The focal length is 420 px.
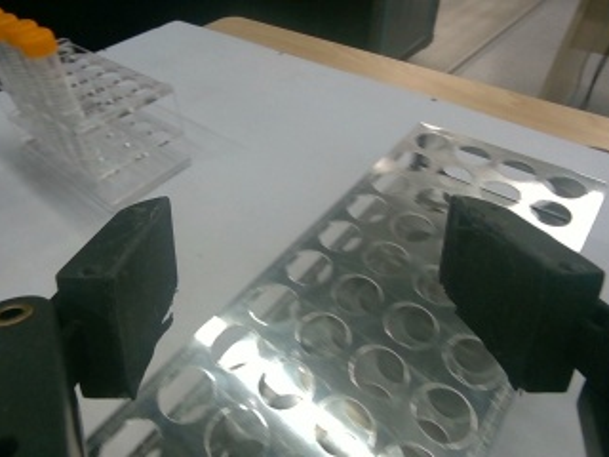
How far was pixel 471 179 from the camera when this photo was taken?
221 mm

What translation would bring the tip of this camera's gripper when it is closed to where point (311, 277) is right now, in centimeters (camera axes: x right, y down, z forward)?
(0.1, 1.4, 6.2)

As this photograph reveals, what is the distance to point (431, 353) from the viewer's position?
0.150 meters

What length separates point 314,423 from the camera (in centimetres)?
13.3

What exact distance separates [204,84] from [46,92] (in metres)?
0.195

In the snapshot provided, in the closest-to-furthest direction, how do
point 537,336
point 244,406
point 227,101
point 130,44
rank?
point 537,336, point 244,406, point 227,101, point 130,44

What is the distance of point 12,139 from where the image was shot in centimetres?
38.0

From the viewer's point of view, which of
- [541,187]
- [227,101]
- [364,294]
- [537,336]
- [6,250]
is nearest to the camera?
[537,336]

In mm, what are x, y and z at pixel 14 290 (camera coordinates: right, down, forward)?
(-190, 41, 258)

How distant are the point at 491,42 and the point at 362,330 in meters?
2.494

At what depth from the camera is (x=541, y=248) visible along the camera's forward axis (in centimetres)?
7.8

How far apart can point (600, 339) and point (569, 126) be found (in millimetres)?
426

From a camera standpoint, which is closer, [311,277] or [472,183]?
[311,277]

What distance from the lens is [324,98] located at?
0.426m

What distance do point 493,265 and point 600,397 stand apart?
2.7cm

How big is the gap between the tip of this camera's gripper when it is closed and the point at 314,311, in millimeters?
56

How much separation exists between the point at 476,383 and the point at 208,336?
95 millimetres

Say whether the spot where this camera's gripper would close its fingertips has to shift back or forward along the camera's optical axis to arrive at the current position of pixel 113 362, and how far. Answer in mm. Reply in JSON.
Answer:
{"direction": "back", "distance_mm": 42}

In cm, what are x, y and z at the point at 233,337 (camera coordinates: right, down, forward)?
(-2.7, 4.1, 15.5)

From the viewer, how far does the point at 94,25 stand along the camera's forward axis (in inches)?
28.62

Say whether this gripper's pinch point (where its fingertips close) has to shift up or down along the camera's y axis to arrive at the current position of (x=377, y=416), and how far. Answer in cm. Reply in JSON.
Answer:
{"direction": "down", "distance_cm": 5.4}

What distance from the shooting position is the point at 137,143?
0.320 metres

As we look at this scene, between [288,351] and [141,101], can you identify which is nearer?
[288,351]

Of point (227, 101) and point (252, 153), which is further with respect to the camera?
point (227, 101)

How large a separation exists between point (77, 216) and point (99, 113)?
83 millimetres

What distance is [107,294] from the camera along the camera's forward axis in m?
0.067

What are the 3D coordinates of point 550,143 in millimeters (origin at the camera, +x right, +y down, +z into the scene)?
(210, -72, 364)
